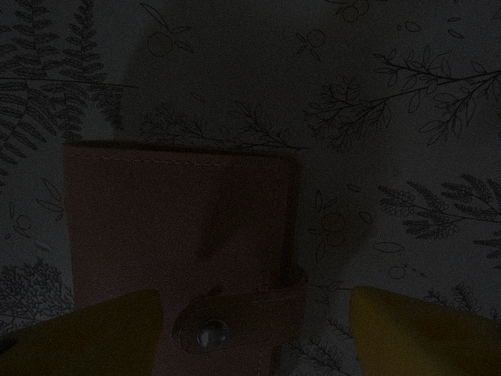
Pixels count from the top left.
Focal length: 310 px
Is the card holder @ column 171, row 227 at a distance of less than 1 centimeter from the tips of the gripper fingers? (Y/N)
N.
